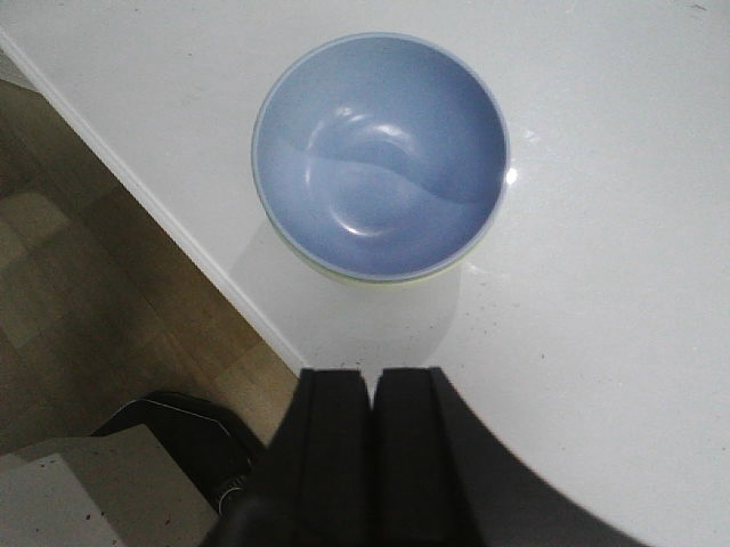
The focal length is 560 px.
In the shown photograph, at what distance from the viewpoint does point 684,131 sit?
382 mm

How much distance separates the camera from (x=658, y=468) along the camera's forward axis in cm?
30.4

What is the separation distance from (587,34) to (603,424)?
27.7 cm

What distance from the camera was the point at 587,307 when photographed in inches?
13.28

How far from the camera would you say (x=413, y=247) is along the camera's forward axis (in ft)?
1.08

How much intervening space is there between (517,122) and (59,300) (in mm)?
1042

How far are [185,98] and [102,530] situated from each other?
0.48 meters

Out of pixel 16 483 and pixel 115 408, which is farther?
pixel 115 408

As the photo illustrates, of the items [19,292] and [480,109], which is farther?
[19,292]

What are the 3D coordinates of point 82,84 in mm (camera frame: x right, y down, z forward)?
(-197, -124, 402)

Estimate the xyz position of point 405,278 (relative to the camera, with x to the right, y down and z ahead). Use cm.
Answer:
(2.2, 0.9, 28.0)

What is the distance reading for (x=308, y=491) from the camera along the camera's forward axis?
8.0 cm

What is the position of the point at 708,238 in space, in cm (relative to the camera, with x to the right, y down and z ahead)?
(21.6, -1.3, 35.3)

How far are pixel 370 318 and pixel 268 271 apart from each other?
2.75 inches

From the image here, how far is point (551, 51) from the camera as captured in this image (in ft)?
1.34

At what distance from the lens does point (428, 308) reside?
33.9 centimetres

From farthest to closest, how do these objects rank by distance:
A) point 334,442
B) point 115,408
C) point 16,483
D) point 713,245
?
point 115,408, point 16,483, point 713,245, point 334,442

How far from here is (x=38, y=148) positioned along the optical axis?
1.26 m

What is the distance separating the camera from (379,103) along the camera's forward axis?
1.111 ft

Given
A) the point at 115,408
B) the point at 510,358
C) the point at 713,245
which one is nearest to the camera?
the point at 510,358

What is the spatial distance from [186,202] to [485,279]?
198mm

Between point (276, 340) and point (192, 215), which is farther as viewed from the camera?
point (192, 215)

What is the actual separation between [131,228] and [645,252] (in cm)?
106.6
